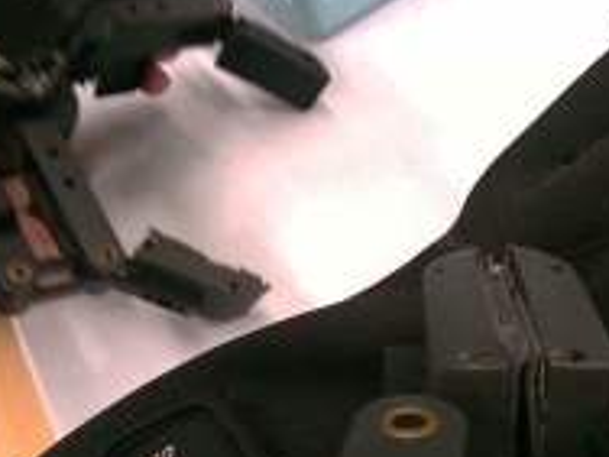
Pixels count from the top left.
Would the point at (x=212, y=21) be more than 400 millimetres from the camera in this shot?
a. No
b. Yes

a

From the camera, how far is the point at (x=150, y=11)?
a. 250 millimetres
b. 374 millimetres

a

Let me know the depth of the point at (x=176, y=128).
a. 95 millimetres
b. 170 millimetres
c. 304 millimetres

c

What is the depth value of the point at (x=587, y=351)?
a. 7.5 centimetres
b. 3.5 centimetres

a

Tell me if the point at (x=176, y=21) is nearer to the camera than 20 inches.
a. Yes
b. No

a

